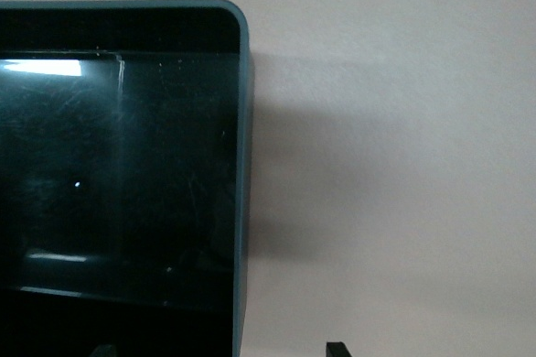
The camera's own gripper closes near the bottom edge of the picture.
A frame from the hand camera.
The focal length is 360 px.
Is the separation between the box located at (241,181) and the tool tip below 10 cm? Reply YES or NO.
YES.
